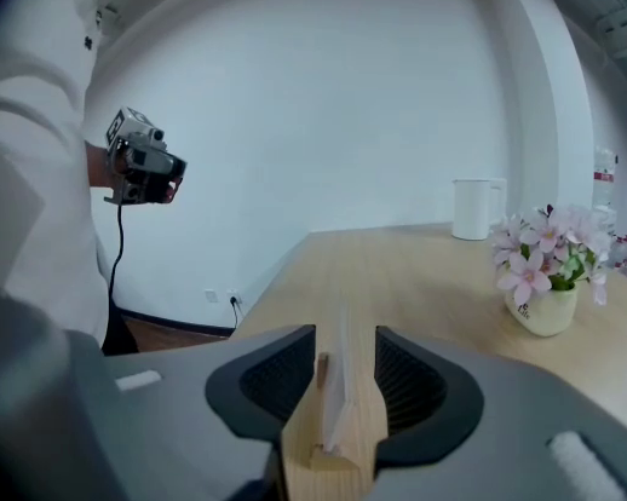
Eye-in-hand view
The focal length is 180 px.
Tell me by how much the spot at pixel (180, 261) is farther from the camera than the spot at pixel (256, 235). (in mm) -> I'd say 191 millimeters.
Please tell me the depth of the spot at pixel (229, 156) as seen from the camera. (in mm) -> 889 millimeters from the camera.
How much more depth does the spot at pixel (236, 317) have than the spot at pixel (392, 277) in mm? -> Something like 875 millimeters.
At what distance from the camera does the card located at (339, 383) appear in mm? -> Looks like 195 millimeters.
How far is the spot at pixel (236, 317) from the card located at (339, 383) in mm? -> 1269 millimeters or so.
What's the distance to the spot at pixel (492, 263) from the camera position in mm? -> Somewhere near 345 millimeters.
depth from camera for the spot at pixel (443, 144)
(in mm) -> Close to 661 millimeters.
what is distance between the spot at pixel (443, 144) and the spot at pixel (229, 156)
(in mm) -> Around 1103 millimeters, point to point.
